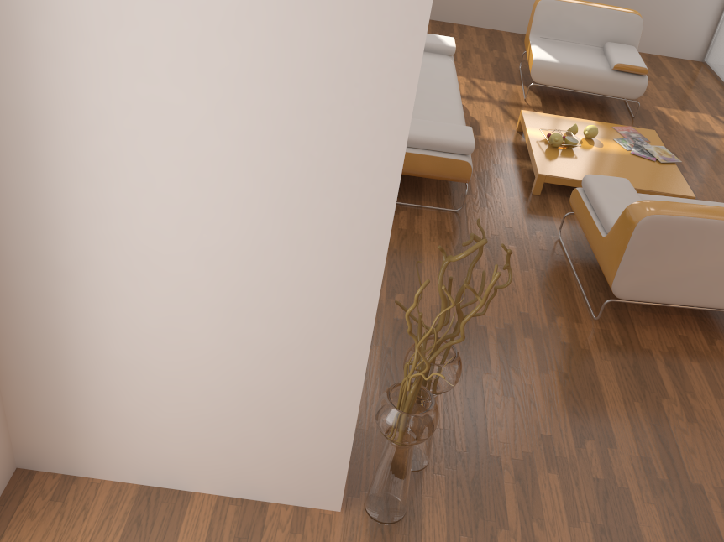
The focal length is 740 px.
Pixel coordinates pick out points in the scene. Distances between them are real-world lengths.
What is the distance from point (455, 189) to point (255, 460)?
2599 millimetres

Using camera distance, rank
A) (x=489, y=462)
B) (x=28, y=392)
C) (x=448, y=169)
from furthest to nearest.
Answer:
(x=448, y=169) → (x=489, y=462) → (x=28, y=392)

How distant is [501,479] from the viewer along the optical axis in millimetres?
2799

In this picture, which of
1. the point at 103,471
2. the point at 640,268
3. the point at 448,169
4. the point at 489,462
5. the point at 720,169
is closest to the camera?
the point at 103,471

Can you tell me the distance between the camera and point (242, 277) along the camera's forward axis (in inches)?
80.2

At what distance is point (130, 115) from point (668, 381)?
2.67 m

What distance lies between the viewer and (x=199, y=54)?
1.68 metres

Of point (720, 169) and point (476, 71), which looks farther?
point (476, 71)

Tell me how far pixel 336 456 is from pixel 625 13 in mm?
5125

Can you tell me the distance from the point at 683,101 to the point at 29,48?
602 centimetres

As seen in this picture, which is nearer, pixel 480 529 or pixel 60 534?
pixel 60 534

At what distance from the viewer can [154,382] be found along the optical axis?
2.29 m

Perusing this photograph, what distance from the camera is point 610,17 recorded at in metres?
6.13

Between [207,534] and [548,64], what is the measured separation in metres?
4.59

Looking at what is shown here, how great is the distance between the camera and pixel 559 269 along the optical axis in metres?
4.02

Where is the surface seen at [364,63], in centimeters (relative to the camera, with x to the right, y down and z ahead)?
(0, -47, 167)

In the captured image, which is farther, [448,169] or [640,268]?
[448,169]

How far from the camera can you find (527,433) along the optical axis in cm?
301

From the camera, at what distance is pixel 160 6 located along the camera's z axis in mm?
1626

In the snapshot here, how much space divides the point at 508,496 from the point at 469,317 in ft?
3.07

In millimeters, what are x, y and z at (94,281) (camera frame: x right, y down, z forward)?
(-744, 29, 2080)

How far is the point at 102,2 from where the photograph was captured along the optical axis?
5.35 ft

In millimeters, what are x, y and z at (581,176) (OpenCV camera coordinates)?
(1374, -591, 4640)
